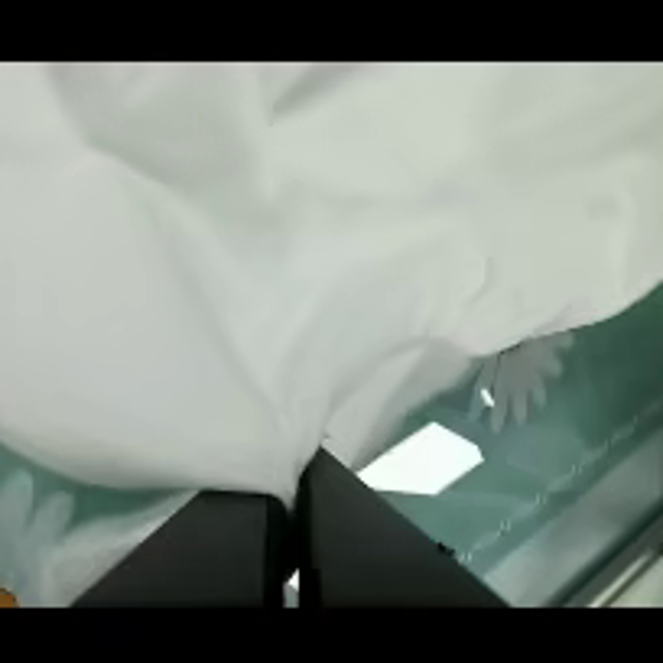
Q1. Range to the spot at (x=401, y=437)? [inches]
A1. ~16 in

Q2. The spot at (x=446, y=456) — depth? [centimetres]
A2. ~43 cm

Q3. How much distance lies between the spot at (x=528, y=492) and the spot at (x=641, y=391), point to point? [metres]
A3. ~0.12 m

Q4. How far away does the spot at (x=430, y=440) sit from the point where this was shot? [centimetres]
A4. ~42 cm

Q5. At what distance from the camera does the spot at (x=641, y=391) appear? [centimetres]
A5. ~54 cm

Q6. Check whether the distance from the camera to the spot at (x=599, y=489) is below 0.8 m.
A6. yes

